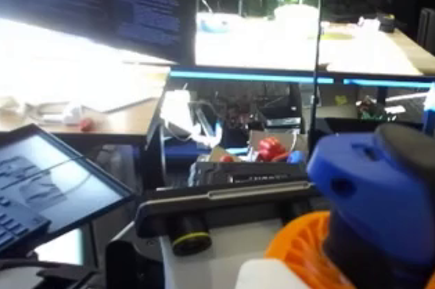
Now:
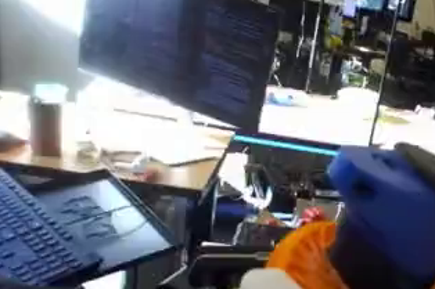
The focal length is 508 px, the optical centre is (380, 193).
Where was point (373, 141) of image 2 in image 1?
[319, 62]
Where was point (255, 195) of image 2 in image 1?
[204, 133]
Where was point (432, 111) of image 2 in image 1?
[377, 22]
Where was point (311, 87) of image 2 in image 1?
[244, 10]
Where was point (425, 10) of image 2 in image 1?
out of view
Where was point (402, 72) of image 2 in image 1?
out of view
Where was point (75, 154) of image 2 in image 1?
out of view
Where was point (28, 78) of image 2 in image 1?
out of view
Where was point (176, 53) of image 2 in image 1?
out of view
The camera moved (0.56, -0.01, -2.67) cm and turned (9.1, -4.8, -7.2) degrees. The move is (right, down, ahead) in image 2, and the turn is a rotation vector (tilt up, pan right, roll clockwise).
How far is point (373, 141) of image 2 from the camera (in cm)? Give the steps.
Same point in image 1: (319, 62)
Lens distortion: small
With the camera's turn undone = (319, 62) rotated by (-9.1, 4.8, 7.2) degrees = (374, 142)
Disparity in x = 374 - 373 = 1 px, too small to triangulate
Estimated depth: about 251.9 cm
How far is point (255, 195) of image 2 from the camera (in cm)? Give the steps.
Same point in image 1: (204, 133)
Lens distortion: small
With the camera's turn undone = (204, 133) rotated by (-9.1, 4.8, 7.2) degrees = (255, 196)
Disparity in y = 196 - 195 = 1 px, too small to triangulate
Estimated depth: about 313.9 cm
